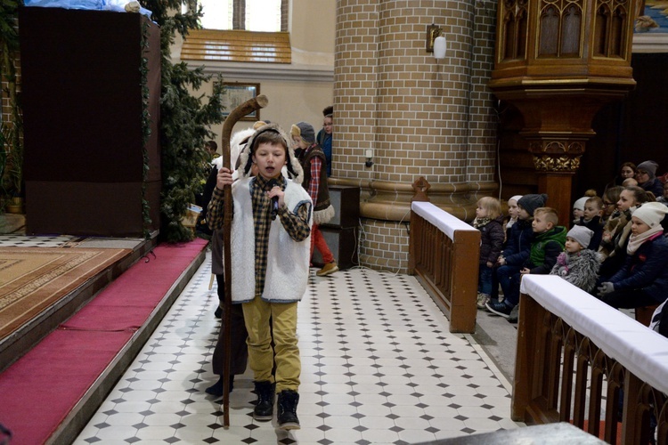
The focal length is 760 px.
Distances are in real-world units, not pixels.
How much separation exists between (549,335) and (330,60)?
31.9 ft

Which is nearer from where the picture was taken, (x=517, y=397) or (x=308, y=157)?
(x=517, y=397)

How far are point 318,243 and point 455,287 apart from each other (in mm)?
2526

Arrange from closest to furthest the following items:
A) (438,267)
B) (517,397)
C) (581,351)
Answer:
(581,351)
(517,397)
(438,267)

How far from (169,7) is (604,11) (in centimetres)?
506

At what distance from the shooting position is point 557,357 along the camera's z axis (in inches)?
162

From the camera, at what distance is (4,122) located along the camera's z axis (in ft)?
28.3

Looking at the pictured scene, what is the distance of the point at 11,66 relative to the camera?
8.55 meters

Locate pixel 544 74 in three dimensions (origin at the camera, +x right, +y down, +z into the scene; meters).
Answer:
(2.22, -1.56, 8.01)

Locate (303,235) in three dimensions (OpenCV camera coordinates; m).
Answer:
(-0.17, 0.07, 4.11)

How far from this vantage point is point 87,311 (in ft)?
19.5

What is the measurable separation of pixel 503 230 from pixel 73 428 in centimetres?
460

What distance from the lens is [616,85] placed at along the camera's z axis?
26.1ft

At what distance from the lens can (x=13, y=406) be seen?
397 centimetres

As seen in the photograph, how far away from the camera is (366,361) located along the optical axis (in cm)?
564

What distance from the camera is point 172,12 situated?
42.0 feet

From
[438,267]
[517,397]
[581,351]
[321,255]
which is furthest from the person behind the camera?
[321,255]

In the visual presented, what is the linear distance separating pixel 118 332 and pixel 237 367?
1208 mm

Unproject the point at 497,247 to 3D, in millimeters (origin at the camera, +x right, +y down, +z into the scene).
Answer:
(1562, 243, 7273)

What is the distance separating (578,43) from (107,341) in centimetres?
557

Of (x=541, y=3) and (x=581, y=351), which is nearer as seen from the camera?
(x=581, y=351)

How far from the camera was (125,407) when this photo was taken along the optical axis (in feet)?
14.9

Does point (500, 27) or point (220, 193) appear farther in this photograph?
point (500, 27)
